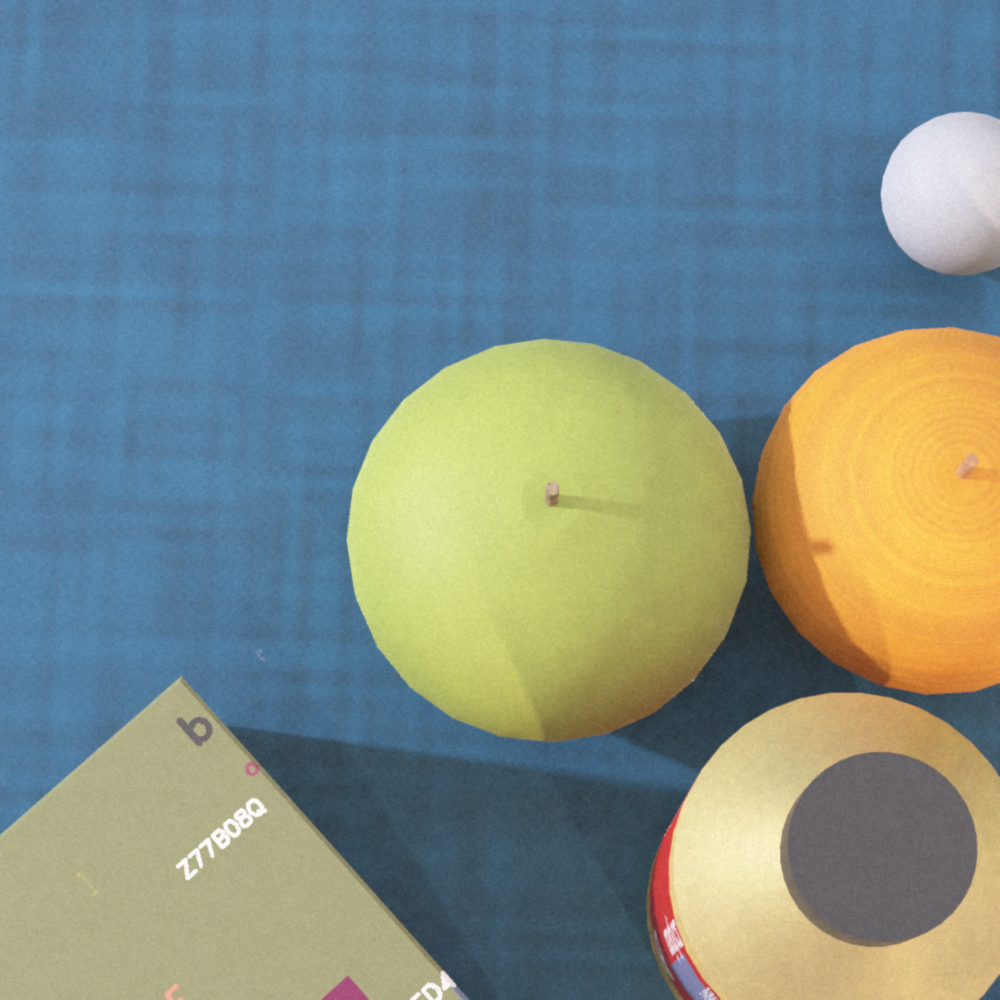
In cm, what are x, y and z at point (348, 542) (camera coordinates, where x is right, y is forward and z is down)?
(-3.0, 54.9, 0.8)

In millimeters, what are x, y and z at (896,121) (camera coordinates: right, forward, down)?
(86, 612, -82)

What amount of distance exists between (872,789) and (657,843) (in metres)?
0.137

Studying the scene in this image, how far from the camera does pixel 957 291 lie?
1.981ft

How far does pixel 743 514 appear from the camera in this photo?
544 millimetres

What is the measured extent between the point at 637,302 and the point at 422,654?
110mm

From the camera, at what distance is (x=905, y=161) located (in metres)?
0.582

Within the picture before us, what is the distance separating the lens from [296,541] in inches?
23.32

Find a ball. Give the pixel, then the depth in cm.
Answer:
(947, 194), 57.5 cm

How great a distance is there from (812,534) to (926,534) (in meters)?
0.023

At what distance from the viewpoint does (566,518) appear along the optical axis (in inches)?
20.42

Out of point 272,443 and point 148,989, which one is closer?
point 148,989

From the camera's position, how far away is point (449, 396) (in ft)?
1.757

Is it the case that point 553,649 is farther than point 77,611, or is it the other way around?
point 77,611

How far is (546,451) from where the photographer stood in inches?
20.56

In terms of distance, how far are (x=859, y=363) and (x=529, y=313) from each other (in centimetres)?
8.7

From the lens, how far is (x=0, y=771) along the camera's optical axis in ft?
1.909

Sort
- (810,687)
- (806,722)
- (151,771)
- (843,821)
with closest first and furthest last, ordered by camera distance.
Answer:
1. (843,821)
2. (806,722)
3. (151,771)
4. (810,687)
